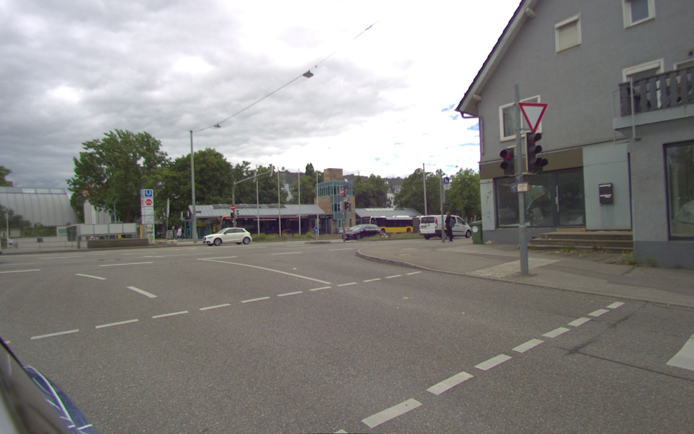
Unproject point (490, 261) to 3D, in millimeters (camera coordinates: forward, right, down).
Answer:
(9645, 3990, 1179)

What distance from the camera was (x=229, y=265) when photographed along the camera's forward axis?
10536 mm

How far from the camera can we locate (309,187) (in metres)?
79.9

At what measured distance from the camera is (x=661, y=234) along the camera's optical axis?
325 inches

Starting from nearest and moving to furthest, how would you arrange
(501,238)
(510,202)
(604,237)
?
(604,237) < (501,238) < (510,202)

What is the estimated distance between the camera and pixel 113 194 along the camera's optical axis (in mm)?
63879

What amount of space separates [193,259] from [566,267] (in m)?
11.3

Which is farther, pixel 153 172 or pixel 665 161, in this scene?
pixel 153 172

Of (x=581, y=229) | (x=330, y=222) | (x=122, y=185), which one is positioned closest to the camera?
(x=581, y=229)

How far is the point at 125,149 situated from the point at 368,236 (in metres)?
57.2

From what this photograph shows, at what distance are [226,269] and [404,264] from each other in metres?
4.80

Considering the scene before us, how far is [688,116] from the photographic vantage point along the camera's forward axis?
779 centimetres

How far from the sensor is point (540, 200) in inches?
765

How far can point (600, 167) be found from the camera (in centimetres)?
1260

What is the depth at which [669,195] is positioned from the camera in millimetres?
8242

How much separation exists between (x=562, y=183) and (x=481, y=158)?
350 centimetres

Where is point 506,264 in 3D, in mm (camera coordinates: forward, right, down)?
(8984, 4102, 1193)

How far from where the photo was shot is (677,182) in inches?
319

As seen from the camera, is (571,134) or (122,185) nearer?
(571,134)

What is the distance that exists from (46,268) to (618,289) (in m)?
13.9

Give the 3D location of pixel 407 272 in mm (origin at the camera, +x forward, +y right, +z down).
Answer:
(8668, 1583, 1320)

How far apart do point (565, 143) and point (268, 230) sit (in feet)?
122

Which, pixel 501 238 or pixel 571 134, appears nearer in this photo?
pixel 571 134
